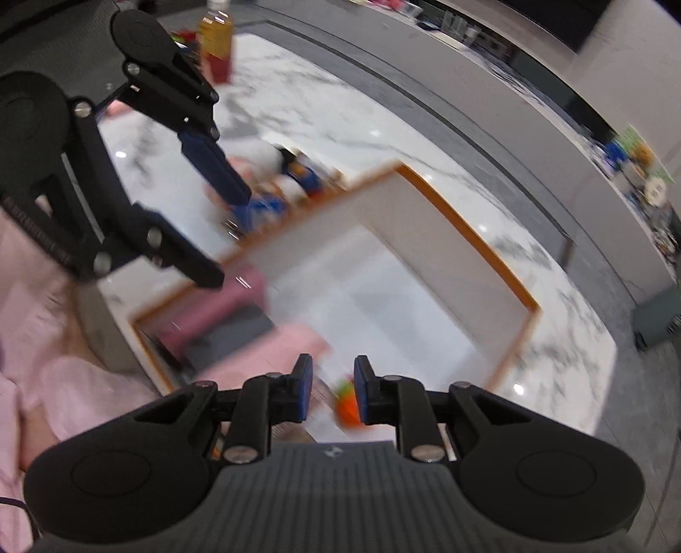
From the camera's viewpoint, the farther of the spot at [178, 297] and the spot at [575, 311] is the spot at [575, 311].
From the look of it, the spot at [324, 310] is 35.2 cm from the camera.
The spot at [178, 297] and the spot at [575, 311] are 47.8 cm apart.
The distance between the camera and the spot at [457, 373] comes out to 32.9 cm.
